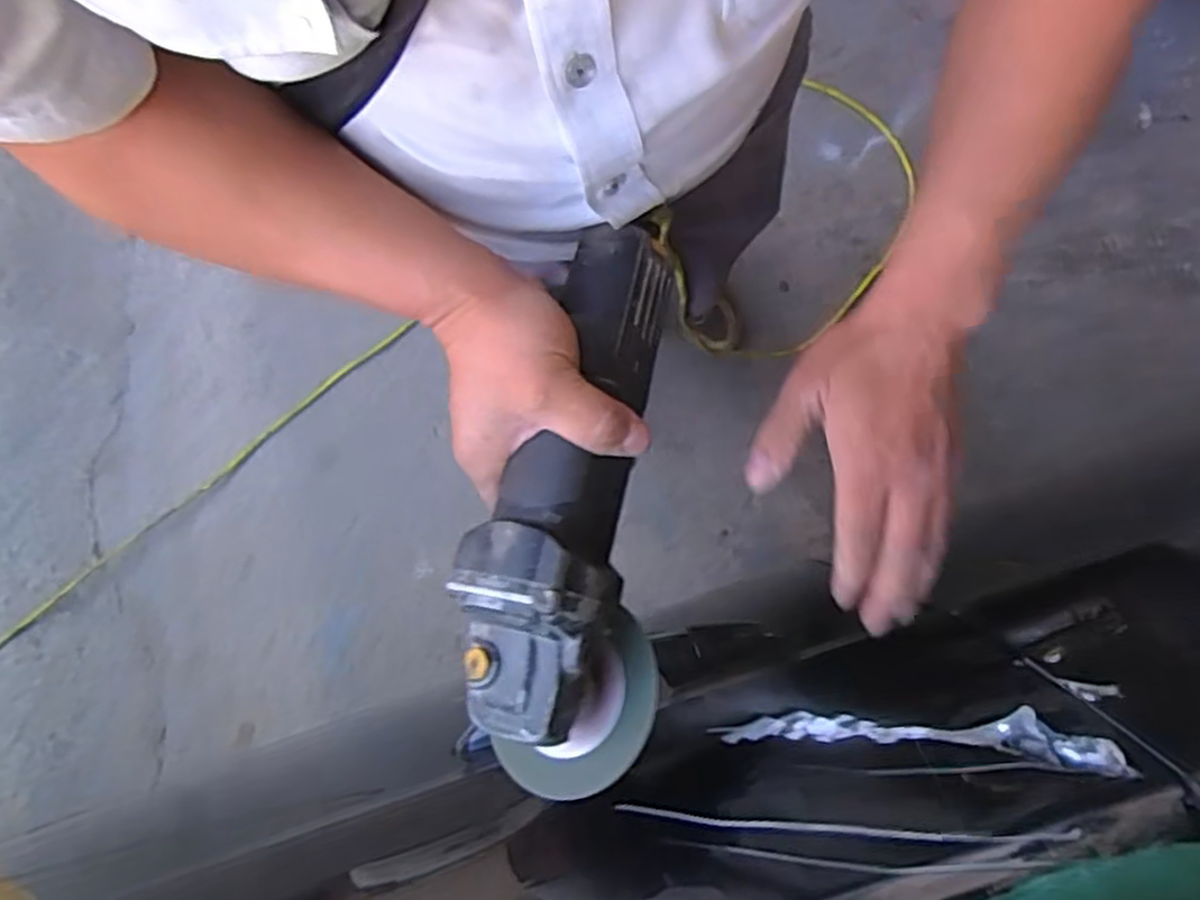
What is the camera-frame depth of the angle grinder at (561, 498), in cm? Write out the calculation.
Opposite edges: (587, 233), (573, 801)
Physical size across the line of sight ≈ 27.6 cm
Size in the image = √((587 - 573)² + (801 - 233)²) = 568 px
Focal length ≈ 770 px
Distance from the camera = focal length × physical size / size in the image = 770 × 27.6 / 568 = 37.4 cm
